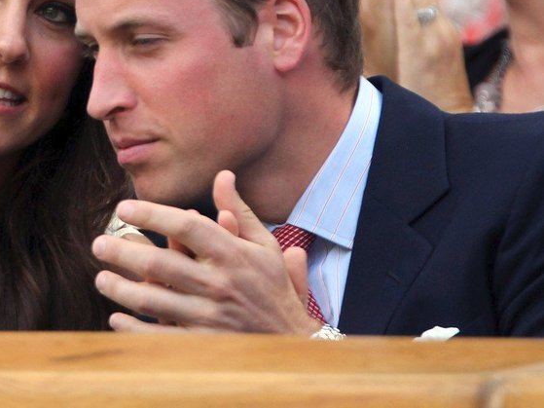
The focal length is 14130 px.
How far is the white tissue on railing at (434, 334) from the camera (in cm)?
873.0
